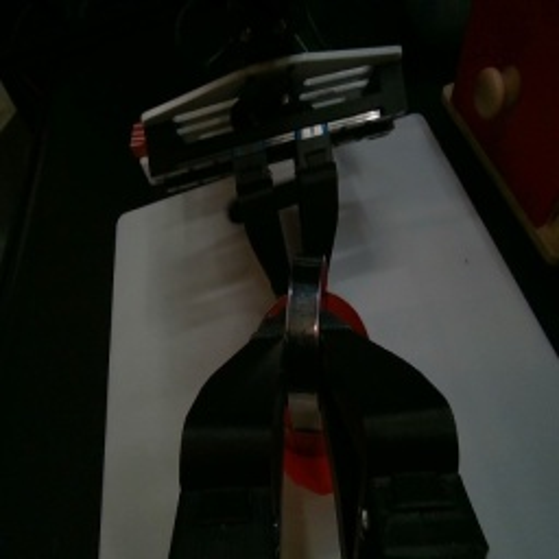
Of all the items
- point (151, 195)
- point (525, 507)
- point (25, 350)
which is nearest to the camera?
point (525, 507)

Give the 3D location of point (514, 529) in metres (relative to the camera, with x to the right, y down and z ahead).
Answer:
(0.111, 0.088, 0.159)

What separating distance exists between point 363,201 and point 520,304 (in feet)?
0.377

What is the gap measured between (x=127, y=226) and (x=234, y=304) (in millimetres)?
122

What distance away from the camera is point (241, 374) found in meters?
0.090

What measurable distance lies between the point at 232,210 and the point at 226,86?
11.9cm

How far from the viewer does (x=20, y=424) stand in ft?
0.740

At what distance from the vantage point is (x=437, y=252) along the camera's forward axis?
0.233 m

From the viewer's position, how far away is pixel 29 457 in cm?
21.4

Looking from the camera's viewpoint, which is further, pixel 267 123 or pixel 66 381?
pixel 66 381

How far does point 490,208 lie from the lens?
24.3 centimetres

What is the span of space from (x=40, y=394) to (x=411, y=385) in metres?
0.252

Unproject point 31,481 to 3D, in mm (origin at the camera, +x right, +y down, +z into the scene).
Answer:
(-150, 92, 207)

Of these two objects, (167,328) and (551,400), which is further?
(167,328)

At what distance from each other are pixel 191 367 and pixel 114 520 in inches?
2.98

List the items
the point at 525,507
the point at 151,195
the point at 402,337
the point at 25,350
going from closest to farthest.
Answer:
the point at 525,507
the point at 402,337
the point at 25,350
the point at 151,195

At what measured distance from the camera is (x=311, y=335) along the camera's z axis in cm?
10.6

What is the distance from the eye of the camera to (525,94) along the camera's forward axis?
0.204 meters

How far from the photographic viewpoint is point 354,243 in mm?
248

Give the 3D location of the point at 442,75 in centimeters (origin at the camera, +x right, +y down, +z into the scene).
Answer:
(15.4, -14.3, 31.6)

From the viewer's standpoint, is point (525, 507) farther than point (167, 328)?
No

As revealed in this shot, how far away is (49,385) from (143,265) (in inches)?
3.53

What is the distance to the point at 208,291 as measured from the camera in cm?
24.9
